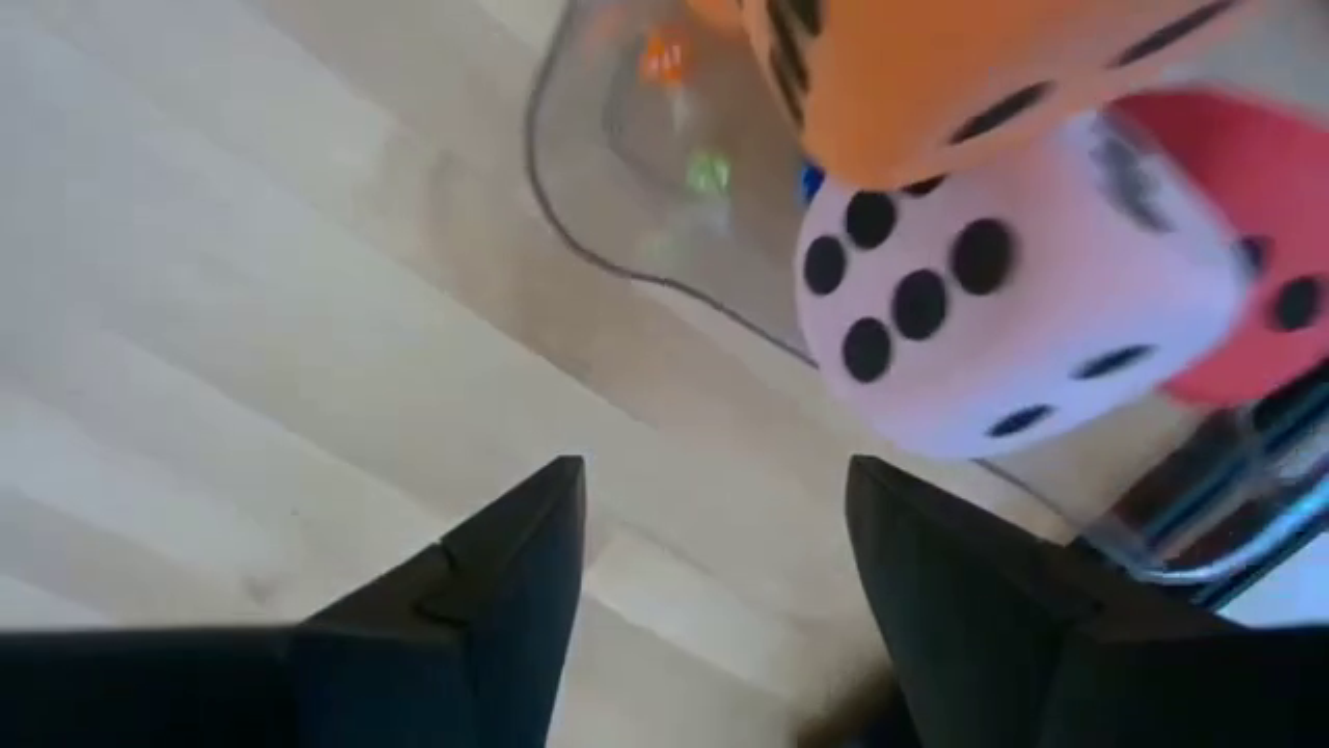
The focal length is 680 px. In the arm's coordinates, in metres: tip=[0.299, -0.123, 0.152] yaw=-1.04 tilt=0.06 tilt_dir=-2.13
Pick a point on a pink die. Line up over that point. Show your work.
Pink die: at (999, 312)
Where the gripper would land: (677, 248)
Gap right in the image ≈ 0.064 m
Gap up in the image ≈ 0.016 m (as if seen from straight overhead; perspective puts the point's pixel below the landing spot)
Image right, in the arm's axes = (cos(yaw), sin(yaw)) = (cos(-1.04), sin(-1.04)) = (0.506, -0.862)
Image up, in the arm's axes = (-sin(yaw), cos(yaw)) = (0.862, 0.506)
Move = gap right * image right + gap up * image up = 0.064 * (0.506, -0.862) + 0.016 * (0.862, 0.506) = (0.046, -0.047) m
New position = tip + move = (0.299, -0.123) + (0.046, -0.047) = (0.345, -0.170) m
Length of the move = sqrt(0.046^2 + (-0.047)^2) = 0.066 m
Already lined up (within 0.02 m)? 0.066 >= 0.02, so no
